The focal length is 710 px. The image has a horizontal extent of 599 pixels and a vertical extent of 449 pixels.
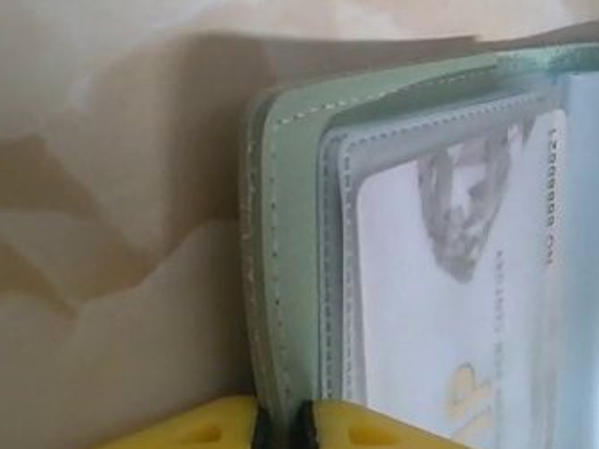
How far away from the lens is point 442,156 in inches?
4.00

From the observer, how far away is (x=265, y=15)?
0.281ft

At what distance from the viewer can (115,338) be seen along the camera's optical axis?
8.1cm

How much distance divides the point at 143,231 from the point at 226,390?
2.7 centimetres

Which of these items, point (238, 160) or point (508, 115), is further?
point (508, 115)

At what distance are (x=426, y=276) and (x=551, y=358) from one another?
5.1 cm

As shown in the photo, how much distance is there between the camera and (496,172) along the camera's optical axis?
4.40 inches

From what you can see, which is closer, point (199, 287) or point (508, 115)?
point (199, 287)

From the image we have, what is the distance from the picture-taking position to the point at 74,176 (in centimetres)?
7.3

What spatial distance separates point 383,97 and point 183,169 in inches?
1.20

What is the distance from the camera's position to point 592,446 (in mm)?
163

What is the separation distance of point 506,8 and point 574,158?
0.03m

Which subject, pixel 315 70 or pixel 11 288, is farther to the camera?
pixel 315 70

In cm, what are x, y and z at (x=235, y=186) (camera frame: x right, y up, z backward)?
(-0.8, 0.5, -8.8)

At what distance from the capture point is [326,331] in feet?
0.30

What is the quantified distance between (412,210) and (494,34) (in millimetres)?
42

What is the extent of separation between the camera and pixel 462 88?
0.11 metres

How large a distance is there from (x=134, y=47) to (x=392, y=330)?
0.174 feet

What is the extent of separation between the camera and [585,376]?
15.3 cm

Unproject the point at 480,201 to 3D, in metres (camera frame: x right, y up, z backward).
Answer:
(0.028, 0.004, -0.110)

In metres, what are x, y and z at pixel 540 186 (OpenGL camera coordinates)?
(0.042, 0.007, -0.124)
